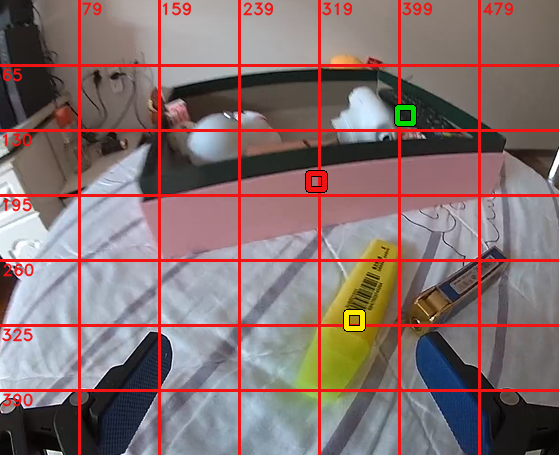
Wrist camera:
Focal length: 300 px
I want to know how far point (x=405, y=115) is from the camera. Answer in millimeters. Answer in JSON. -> {"answer_mm": 257}
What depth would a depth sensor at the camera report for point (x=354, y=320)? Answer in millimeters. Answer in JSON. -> {"answer_mm": 125}
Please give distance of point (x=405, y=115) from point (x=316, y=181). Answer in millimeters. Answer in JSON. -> {"answer_mm": 155}
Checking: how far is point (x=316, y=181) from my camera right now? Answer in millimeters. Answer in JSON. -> {"answer_mm": 173}
